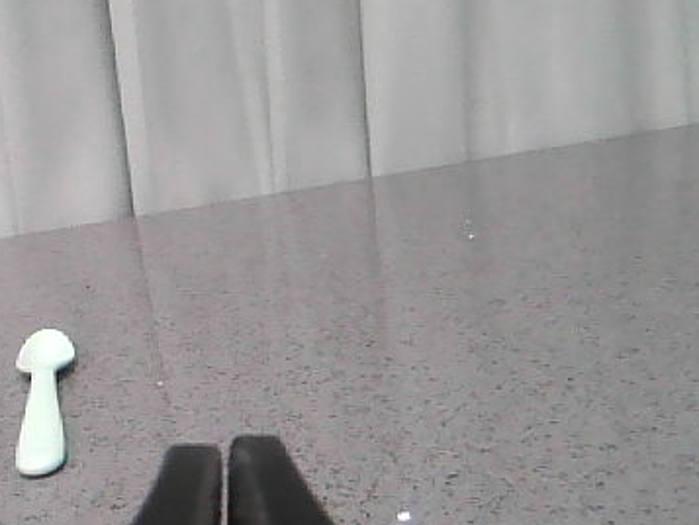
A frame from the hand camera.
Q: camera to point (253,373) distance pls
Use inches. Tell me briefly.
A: Point (253,373) appears at a camera distance of 20.3 in.
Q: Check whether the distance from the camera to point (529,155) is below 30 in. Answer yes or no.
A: No
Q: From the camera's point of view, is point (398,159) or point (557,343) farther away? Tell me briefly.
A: Given point (557,343) and point (398,159), the farther one from the lens is point (398,159).
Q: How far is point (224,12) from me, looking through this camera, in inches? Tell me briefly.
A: Point (224,12) lies at roughly 34.3 in from the camera.
